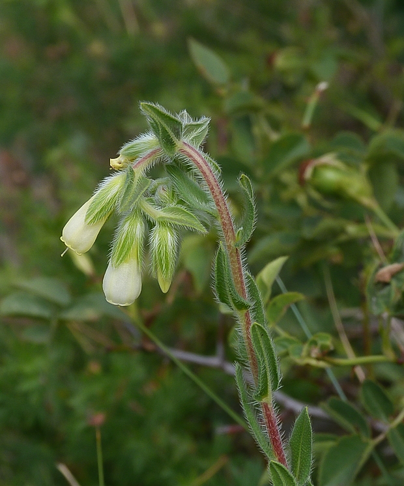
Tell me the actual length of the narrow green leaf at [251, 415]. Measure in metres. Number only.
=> 0.024
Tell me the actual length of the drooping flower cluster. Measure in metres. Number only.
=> 0.050
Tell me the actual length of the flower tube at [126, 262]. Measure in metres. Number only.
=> 0.024
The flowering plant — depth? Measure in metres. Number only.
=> 0.196
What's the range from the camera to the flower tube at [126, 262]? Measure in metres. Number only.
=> 0.208
